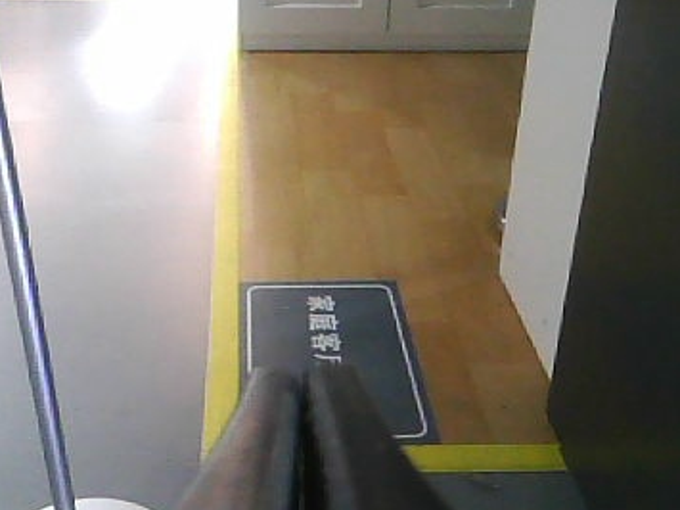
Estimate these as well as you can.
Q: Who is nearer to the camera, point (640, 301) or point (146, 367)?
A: Point (640, 301).
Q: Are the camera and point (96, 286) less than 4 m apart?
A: Yes.
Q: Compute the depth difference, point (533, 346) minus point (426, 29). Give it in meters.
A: -1.28 m.
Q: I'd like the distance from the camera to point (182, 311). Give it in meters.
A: 1.74 m.
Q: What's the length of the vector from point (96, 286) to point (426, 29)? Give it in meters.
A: 1.57 m.
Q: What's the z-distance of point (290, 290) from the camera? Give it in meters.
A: 1.81 m.
